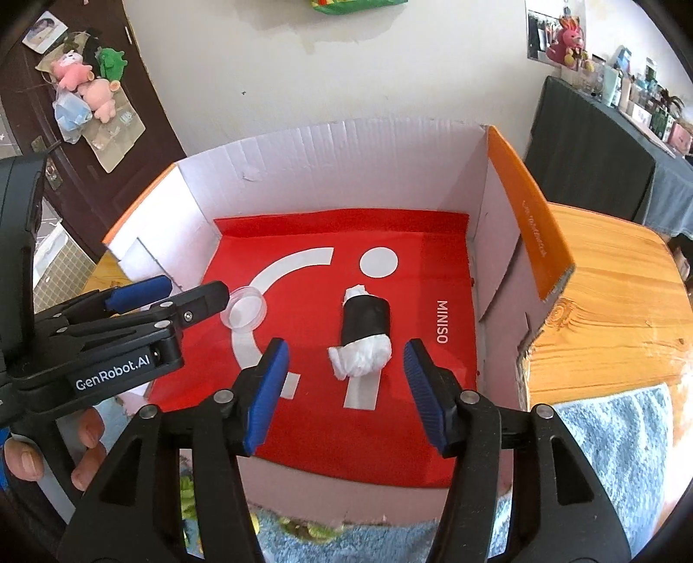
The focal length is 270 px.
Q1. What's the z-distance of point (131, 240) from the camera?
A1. 0.154 m

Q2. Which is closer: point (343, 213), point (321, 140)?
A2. point (321, 140)

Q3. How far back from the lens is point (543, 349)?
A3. 0.145 m

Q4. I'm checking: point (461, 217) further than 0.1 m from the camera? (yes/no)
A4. yes

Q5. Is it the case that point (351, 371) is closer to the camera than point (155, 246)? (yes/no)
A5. yes

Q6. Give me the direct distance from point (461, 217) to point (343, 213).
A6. 0.096 m

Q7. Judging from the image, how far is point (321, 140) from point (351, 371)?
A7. 0.154 m

